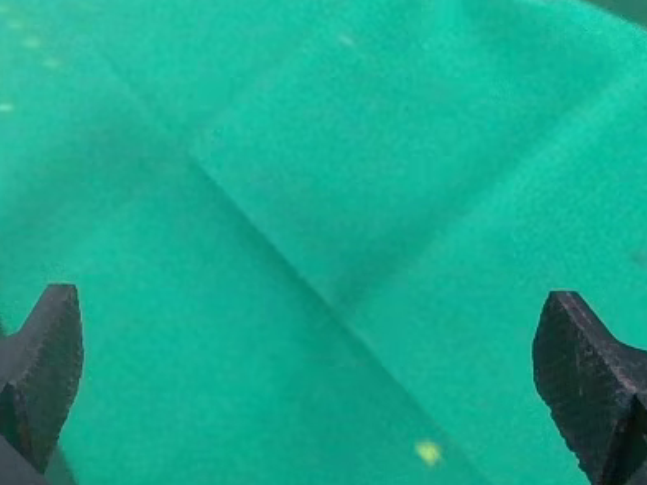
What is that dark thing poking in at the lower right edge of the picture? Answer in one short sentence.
It is one of the gripper's dark fingers.
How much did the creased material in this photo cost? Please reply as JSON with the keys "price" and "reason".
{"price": null, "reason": "The photo doesn't show what it cost."}
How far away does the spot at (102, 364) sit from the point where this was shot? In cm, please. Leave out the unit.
63.8
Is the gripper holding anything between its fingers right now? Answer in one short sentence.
No, there is nothing held between the gripper's fingers.
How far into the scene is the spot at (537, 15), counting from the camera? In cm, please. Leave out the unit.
62.2
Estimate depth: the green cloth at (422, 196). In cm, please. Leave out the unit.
59.5
